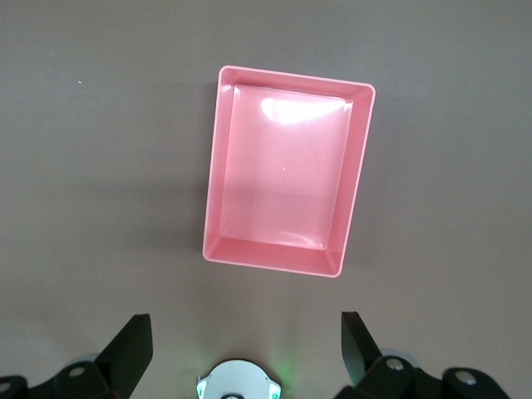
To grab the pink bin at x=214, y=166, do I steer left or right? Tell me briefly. Confirmed: left.
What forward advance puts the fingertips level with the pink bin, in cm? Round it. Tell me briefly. It's 38 cm.
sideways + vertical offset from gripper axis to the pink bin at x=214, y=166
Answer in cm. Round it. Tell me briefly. Move the gripper 8 cm left and 7 cm up.
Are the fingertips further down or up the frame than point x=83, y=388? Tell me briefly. The fingertips are further up in the frame.
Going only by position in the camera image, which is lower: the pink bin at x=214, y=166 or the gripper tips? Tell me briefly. The gripper tips are lower in the camera image.
